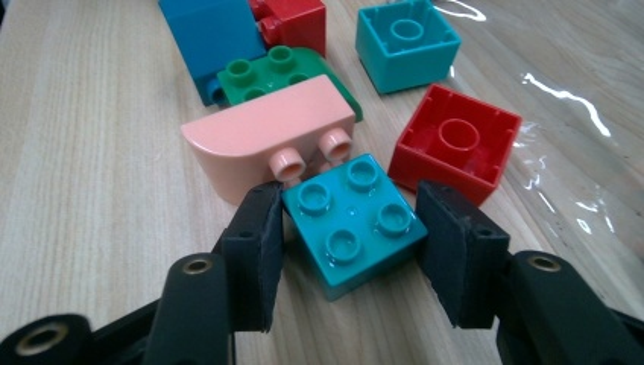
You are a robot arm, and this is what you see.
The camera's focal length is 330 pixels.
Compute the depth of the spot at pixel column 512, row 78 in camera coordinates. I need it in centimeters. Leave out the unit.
14.8
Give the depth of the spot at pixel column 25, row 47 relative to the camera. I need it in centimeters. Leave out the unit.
16.2
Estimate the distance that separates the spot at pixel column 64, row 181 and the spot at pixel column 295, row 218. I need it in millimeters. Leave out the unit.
100
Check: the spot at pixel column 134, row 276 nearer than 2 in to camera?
no
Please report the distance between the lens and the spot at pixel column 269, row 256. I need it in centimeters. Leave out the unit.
7.4
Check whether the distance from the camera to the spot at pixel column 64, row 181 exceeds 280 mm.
no
